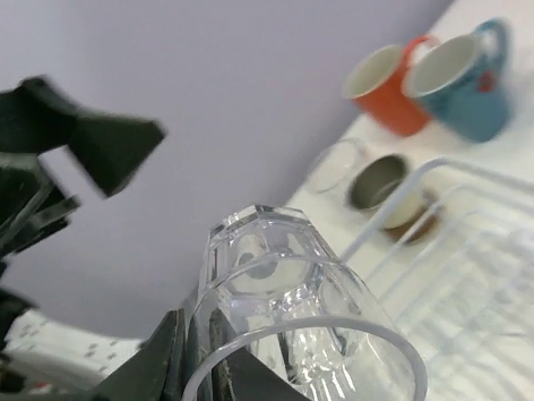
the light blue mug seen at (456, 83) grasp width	0.09 m
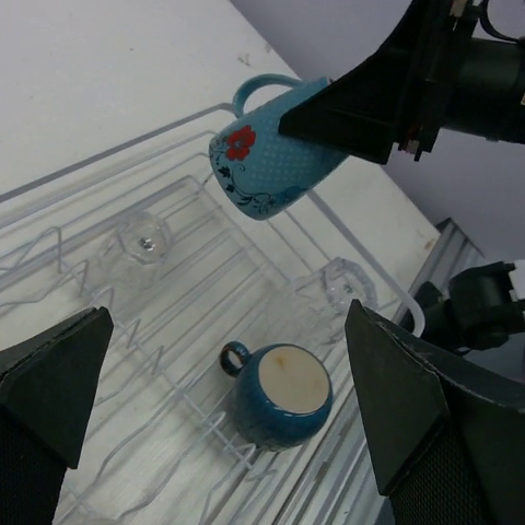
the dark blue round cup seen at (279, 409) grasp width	0.09 m
